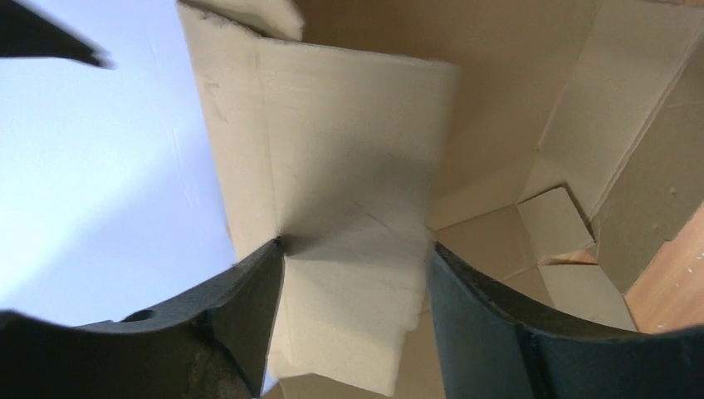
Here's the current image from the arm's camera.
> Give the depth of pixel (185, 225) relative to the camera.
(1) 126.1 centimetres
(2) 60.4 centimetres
(2) 60.4 centimetres
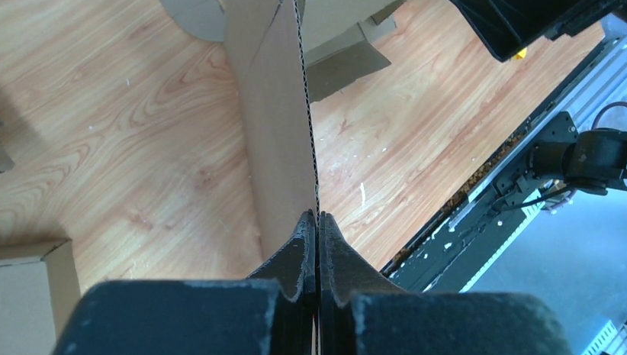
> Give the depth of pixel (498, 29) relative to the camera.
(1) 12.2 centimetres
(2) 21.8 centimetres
(2) 21.8 centimetres
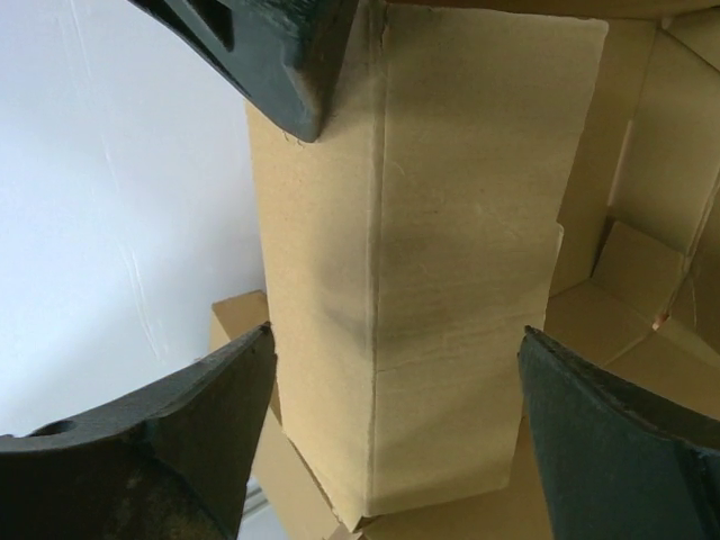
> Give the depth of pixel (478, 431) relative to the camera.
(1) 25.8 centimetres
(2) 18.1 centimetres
(2) 18.1 centimetres
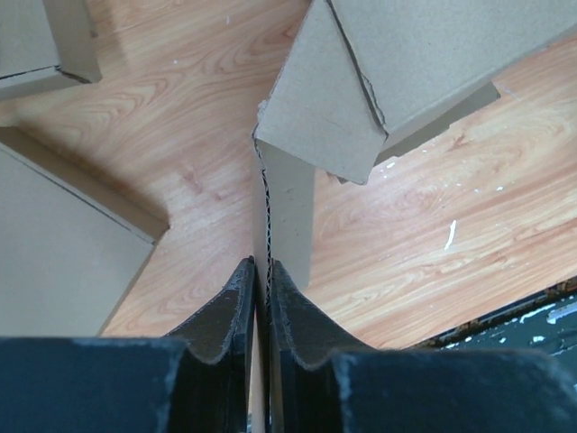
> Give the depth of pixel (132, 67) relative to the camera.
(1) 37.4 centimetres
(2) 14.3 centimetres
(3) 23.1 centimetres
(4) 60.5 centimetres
(1) 37.4 centimetres
